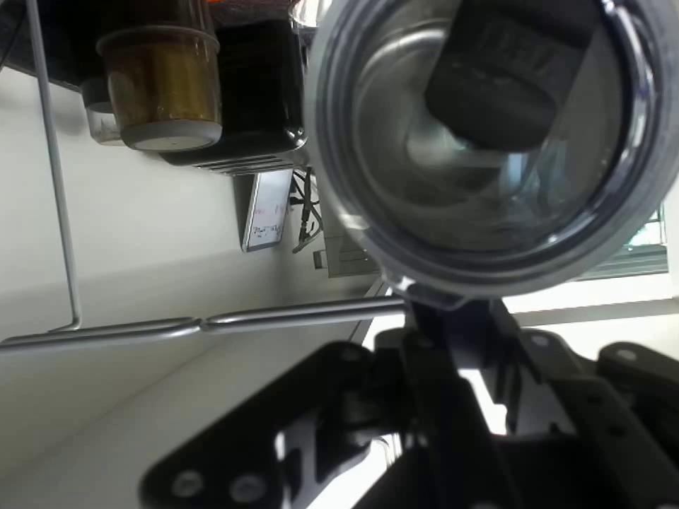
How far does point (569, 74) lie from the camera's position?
103mm

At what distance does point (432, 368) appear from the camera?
10.9 cm

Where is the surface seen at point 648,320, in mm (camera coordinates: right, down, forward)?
(2413, 517, 3957)

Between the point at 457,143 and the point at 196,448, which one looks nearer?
the point at 196,448

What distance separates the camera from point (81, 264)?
25.40 inches

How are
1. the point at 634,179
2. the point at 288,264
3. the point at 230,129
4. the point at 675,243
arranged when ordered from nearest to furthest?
the point at 634,179
the point at 230,129
the point at 288,264
the point at 675,243

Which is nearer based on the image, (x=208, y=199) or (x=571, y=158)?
(x=571, y=158)

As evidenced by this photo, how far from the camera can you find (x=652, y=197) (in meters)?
0.109

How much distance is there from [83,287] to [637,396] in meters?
0.651

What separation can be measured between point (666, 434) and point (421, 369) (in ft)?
0.176

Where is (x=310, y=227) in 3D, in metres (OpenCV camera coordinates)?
(-0.082, -0.079, 1.504)

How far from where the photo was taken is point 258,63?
775 millimetres

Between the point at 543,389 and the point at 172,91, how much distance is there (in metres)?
0.484

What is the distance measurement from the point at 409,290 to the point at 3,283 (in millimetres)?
525

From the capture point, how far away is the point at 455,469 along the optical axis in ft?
0.248

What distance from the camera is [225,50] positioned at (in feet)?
2.578

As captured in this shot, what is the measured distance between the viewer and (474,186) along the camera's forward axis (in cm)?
11.9

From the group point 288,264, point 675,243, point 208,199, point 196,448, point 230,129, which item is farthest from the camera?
point 675,243

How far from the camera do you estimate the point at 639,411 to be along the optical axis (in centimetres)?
10.9

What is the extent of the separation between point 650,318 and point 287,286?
3580mm

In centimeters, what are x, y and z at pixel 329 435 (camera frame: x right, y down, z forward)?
(-0.2, 4.1, 11.8)

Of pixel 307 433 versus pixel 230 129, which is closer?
pixel 307 433

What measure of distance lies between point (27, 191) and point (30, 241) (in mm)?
54
